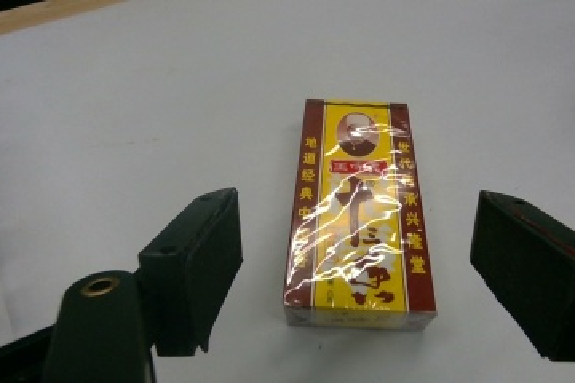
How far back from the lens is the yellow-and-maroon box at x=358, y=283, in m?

0.134 meters

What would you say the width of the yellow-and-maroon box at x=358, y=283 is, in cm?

5.7 centimeters

